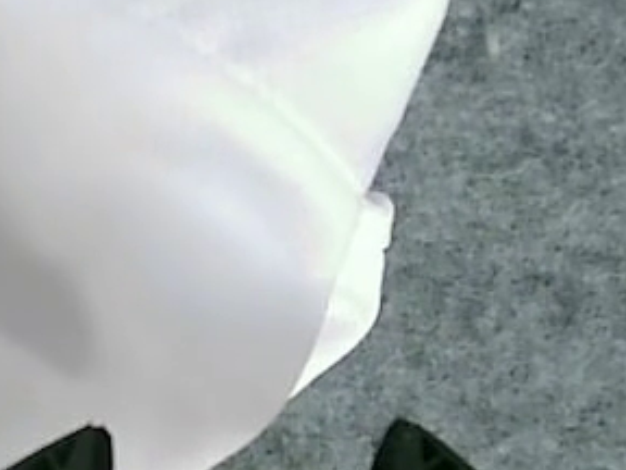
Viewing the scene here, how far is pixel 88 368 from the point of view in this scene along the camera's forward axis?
0.570ft

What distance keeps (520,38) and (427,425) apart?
72mm

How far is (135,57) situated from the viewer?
175 millimetres

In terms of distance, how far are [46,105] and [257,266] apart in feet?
0.156

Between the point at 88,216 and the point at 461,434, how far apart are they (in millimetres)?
79

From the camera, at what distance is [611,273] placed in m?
0.185

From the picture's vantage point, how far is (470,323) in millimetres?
181

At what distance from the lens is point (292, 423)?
0.584 ft

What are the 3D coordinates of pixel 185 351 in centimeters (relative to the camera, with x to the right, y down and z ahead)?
(-2.3, 2.1, 17.6)

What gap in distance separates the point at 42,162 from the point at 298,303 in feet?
0.173

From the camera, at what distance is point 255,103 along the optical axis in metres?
0.177

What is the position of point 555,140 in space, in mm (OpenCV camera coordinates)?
(44, -17, 183)

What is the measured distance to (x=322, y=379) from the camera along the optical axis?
0.586 feet

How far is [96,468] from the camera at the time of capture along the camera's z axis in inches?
4.58

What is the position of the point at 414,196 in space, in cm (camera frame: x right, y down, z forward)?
(1.8, -0.7, 18.0)

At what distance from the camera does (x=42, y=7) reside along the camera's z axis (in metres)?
0.173

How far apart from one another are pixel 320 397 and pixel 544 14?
0.080 metres

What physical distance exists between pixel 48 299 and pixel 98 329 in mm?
11
